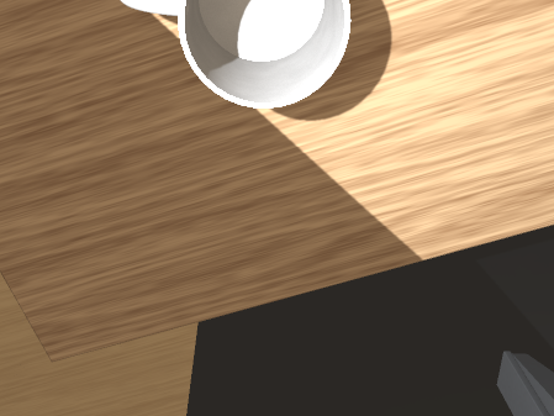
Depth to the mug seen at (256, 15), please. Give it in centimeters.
41.7

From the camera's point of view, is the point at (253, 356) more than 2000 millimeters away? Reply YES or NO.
NO

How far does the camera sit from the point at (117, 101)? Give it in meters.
0.441

